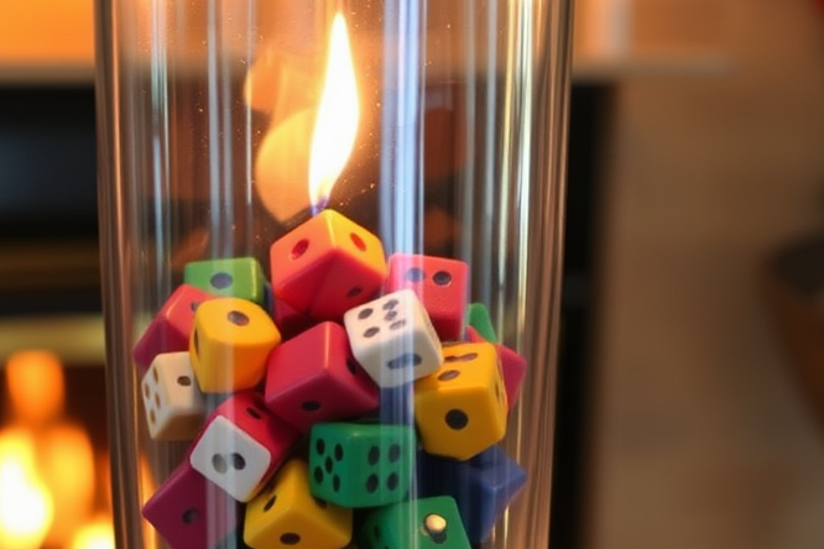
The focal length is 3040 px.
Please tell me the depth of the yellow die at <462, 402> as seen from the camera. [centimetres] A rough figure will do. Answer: About 48 centimetres from the camera.
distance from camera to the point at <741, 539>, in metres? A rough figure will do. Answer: The depth is 1.77 metres.
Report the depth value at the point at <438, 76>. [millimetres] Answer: I'd say 487 millimetres.
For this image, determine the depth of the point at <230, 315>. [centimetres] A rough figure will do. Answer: Roughly 49 centimetres.
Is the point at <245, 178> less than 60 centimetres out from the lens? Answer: Yes
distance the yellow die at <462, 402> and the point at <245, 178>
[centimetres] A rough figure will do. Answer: 5 centimetres
